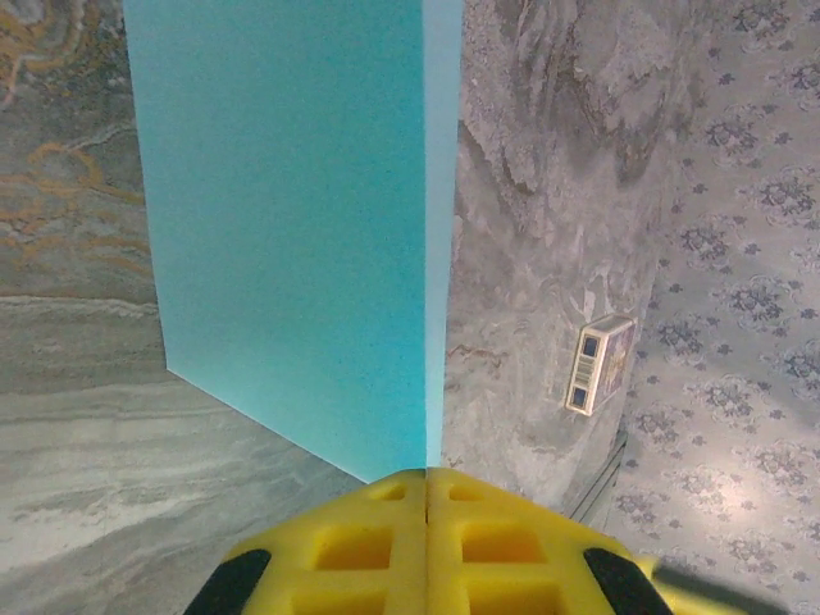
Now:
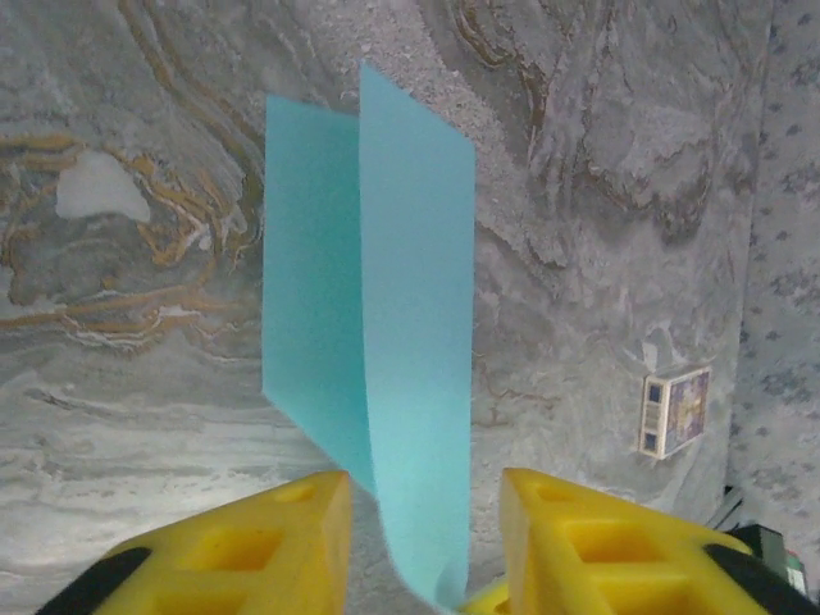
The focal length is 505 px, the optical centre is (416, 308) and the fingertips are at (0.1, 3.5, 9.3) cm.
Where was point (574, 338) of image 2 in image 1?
[530, 282]
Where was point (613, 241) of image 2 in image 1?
[580, 168]
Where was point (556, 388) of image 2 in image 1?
[506, 342]
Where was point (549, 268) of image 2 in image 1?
[518, 191]
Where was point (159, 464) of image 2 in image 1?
out of view
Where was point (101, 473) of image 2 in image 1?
out of view
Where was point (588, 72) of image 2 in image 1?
out of view
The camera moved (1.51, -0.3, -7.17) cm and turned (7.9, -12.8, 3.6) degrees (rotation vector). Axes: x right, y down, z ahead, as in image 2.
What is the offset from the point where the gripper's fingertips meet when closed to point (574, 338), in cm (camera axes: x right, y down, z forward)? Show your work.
Match in image 1: (530, 282)
Lens distortion: small
Corrected for the turn = (530, 282) rotated by (-7.9, 12.8, -3.6) degrees = (658, 341)
Parallax in x = 658 − 574 = 84 px
Pixels from centre = 658 − 416 = 242 px
Depth = (focal length × move right − pixels from centre × move ahead) ÷ parallax = (505 × 1.51 − 242 × (-7.17)) ÷ 84 = (762.55 − (-1735.14)) ÷ 84 = 2497.69 ÷ 84 = 29.7 cm
Right of the camera = (x − centre x) × depth ÷ focal length = (574 − 416) × 29.7 ÷ 505 = 9.3 cm
Down from the camera = (y − centre y) × depth ÷ focal length = (338 − 308) × 29.7 ÷ 505 = 1.8 cm
From the fingertips = (right, down, depth) − fingertips = (9.3, 1.8, 29.7) − (0.1, 3.5, 9.3) = (9.2, -1.7, 20.4) cm
Between the fingers? no
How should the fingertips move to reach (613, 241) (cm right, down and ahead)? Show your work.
Match in image 1: (580, 168)
Lens distortion: small
Corrected for the turn = (580, 168) rotated by (-7.9, 12.8, -3.6) degrees = (701, 216)
Parallax in x = 701 − 613 = 88 px
Pixels from centre = 701 − 416 = 285 px
Depth = (focal length × move right − pixels from centre × move ahead) ÷ parallax = (505 × 1.51 − 285 × (-7.17)) ÷ 88 = (762.55 − (-2043.45)) ÷ 88 = 2806 ÷ 88 = 31.9 cm
Right of the camera = (x − centre x) × depth ÷ focal length = (613 − 416) × 31.9 ÷ 505 = 12.4 cm
Down from the camera = (y − centre y) × depth ÷ focal length = (241 − 308) × 31.9 ÷ 505 = -4.2 cm
From the fingertips = (right, down, depth) − fingertips = (12.4, -4.2, 31.9) − (0.1, 3.5, 9.3) = (12.3, -7.7, 22.6) cm
Between the fingers? no
